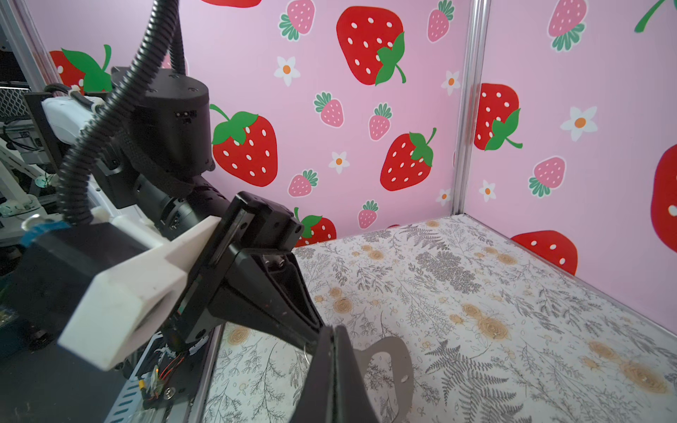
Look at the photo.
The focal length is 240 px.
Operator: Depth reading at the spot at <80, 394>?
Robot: roughly 370 millimeters
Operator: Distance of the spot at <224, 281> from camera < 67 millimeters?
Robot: no
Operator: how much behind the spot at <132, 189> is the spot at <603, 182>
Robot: roughly 234 millimeters
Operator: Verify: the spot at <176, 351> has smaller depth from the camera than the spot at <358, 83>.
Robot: yes
